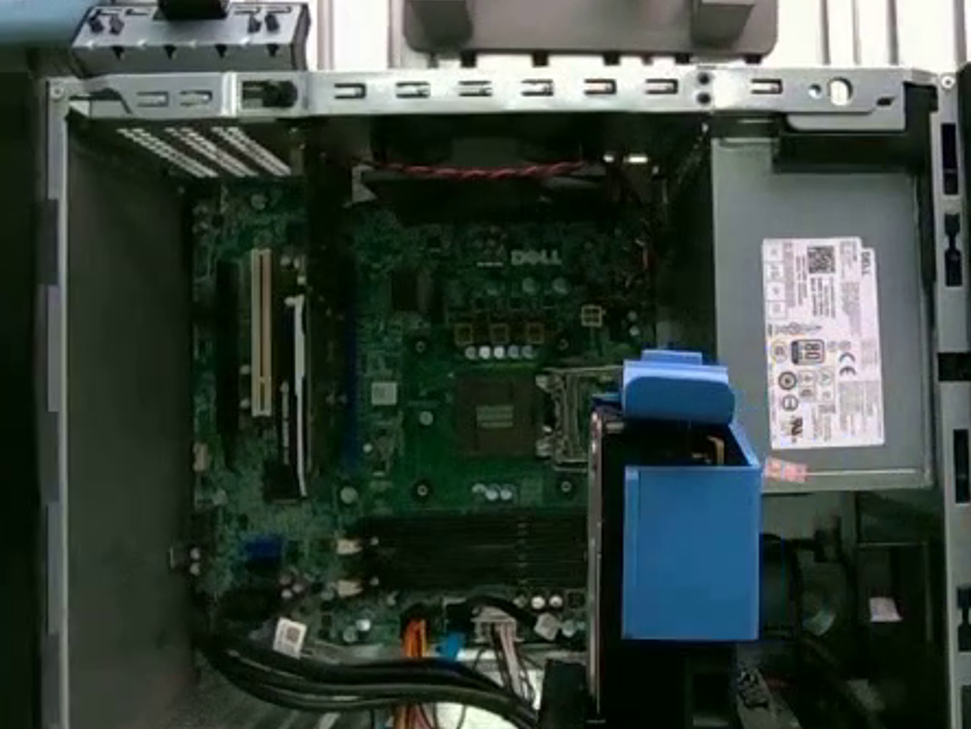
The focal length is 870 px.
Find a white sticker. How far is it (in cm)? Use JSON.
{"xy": [821, 281], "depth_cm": 32.1}
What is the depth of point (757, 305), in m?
0.320
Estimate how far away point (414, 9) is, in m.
0.449
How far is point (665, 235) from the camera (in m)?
0.448
